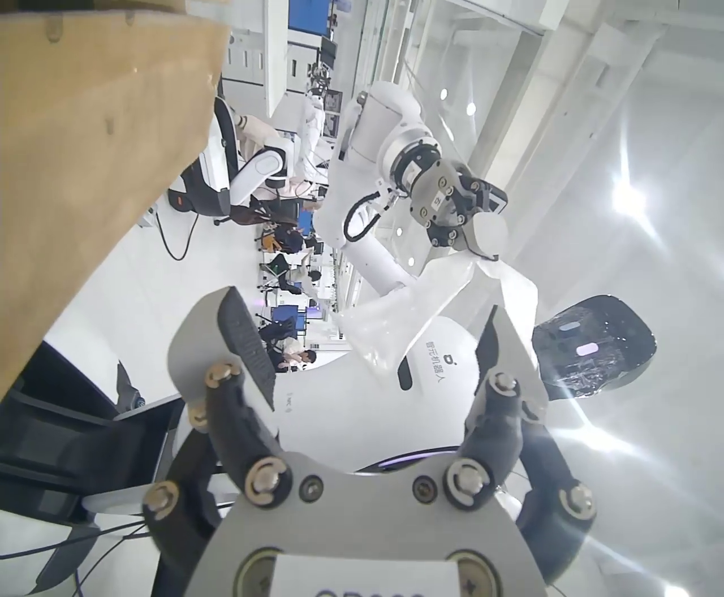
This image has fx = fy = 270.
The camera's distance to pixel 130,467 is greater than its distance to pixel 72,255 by 51.0 cm.
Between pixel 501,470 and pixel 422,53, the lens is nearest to pixel 501,470.
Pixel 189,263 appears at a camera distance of 223.9 cm.
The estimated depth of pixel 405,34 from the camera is 456.0 cm.
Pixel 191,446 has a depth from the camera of 7.8 cm.
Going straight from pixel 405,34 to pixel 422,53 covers 42.0 cm.
